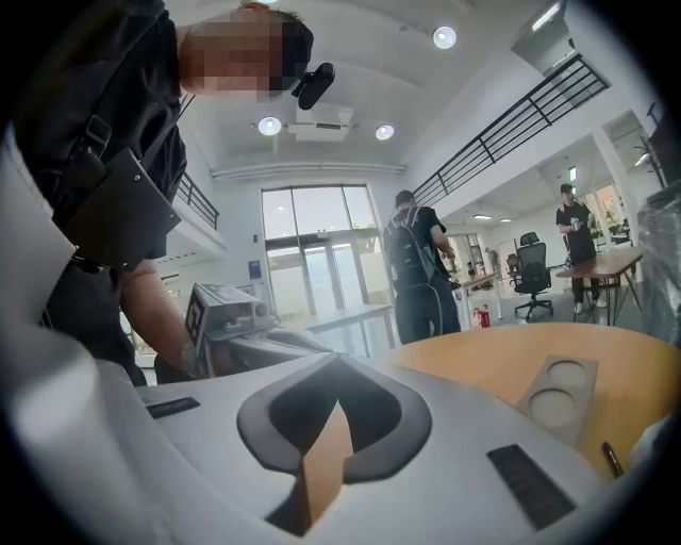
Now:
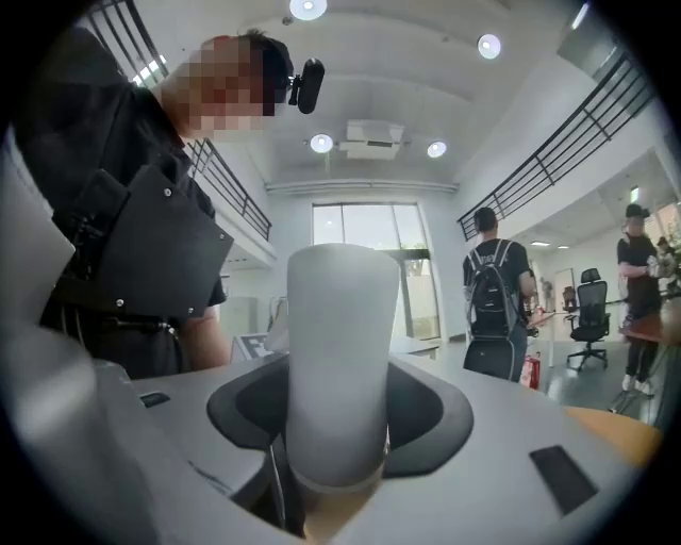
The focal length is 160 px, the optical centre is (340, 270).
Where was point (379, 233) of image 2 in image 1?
[330, 215]
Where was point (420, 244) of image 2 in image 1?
[371, 223]
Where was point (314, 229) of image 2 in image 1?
[264, 215]
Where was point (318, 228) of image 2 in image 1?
[268, 213]
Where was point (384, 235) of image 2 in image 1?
[335, 217]
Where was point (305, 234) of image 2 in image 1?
[255, 220]
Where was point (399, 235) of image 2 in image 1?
[350, 216]
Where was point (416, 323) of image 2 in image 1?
[372, 296]
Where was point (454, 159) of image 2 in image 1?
[402, 141]
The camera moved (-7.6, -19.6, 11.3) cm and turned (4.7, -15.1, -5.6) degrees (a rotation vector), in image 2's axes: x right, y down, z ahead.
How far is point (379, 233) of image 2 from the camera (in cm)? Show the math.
In image 1: (330, 215)
Lens distortion: small
Corrected for the turn = (330, 215) rotated by (-4.7, 15.1, 5.6) degrees = (377, 230)
Shift in y = 230 − 233 = -3 px, too small to triangulate
Depth ≈ 610.0 cm
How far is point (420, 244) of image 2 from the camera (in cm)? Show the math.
In image 1: (371, 223)
Lens distortion: small
Corrected for the turn = (371, 223) rotated by (-4.7, 15.1, 5.6) degrees = (421, 239)
Shift in y = 239 − 244 = -5 px, too small to triangulate
Depth ≈ 605.6 cm
